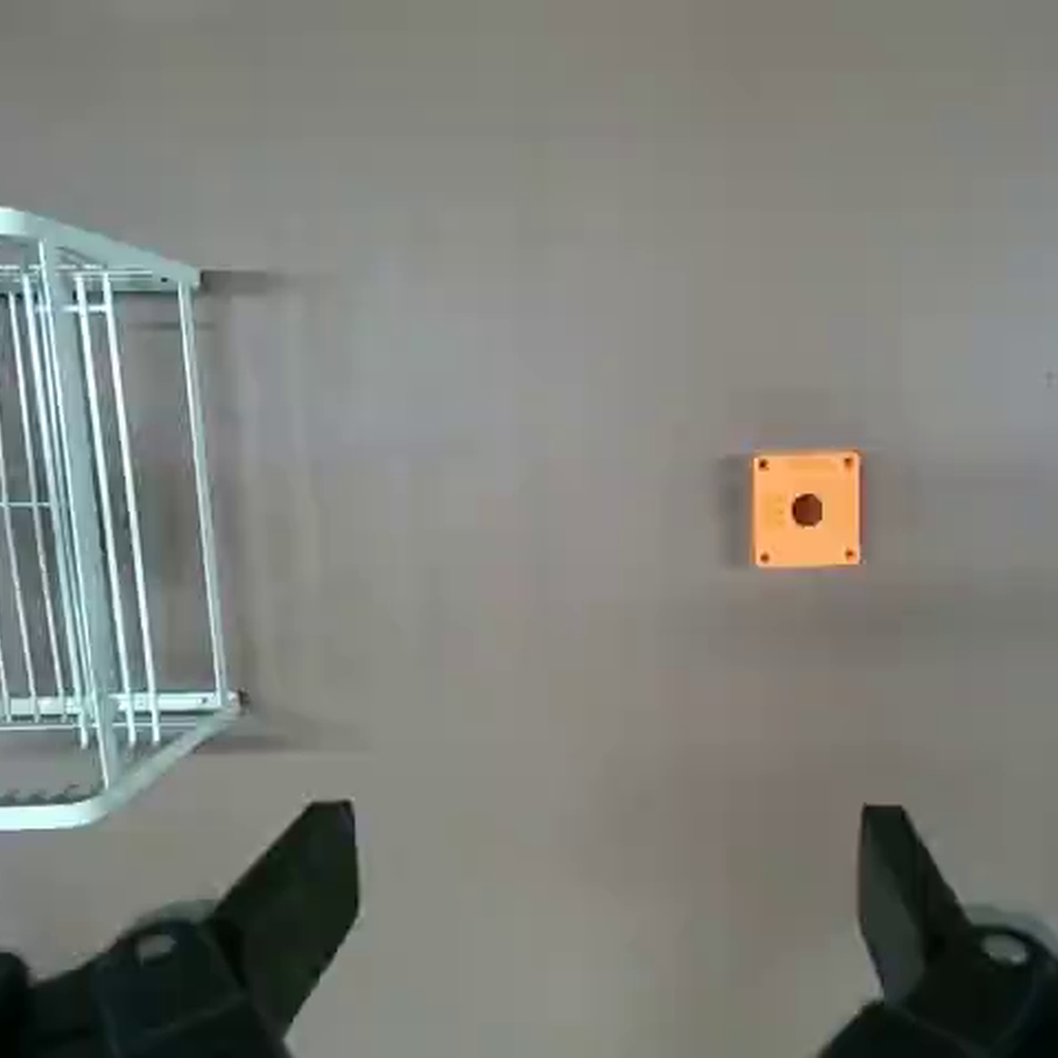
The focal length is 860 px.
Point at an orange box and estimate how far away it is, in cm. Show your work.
Position in the image: (803, 490)
Edges: (805, 452), (805, 567)
Size in the image = 567 − 452 = 115 px
True size ≈ 7.8 cm
Distance = focal length × true size ÷ size in the image = 860 × 7.8 ÷ 115 = 58.3 cm
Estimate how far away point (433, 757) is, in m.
0.630
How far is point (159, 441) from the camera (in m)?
0.593
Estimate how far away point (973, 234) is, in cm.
58.9
